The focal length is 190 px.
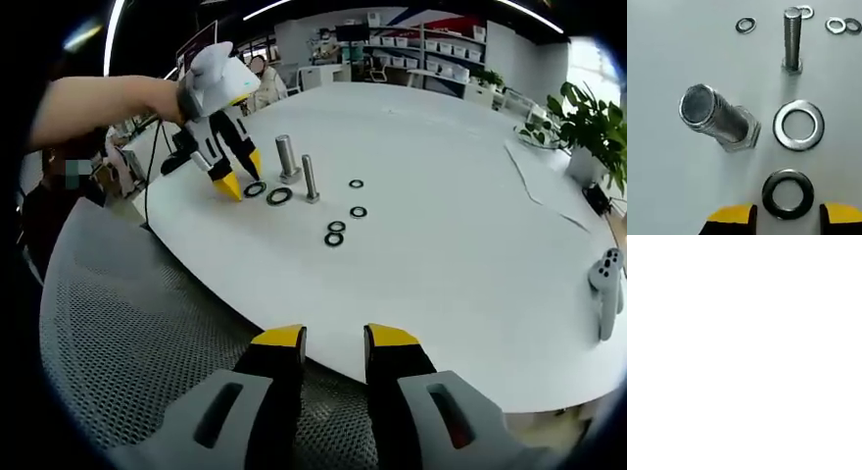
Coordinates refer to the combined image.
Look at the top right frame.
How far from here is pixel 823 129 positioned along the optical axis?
128 millimetres

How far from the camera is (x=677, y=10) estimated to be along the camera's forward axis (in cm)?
19.5

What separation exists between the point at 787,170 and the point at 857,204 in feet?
0.194

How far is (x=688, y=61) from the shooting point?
6.67 inches

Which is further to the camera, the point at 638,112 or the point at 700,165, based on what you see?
the point at 638,112

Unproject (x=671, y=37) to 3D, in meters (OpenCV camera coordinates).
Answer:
(-0.084, -0.086, 0.184)

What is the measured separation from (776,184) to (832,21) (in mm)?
150

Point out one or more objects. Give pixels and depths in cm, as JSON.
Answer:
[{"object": "threaded stud", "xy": [793, 37], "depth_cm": 10.0}, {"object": "large bolt", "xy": [717, 115], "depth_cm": 8.0}]

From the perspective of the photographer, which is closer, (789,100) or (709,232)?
(709,232)

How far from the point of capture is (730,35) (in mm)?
166

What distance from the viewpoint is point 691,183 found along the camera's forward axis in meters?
0.143

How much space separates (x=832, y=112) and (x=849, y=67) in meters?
0.043

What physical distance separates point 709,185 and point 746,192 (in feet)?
0.096

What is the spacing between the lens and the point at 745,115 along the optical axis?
132mm

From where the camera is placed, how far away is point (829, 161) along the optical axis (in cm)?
12.3

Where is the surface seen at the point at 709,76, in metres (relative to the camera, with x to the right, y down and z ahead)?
(-0.031, -0.035, 0.160)

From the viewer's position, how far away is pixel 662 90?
0.169 metres

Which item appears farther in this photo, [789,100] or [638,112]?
[638,112]
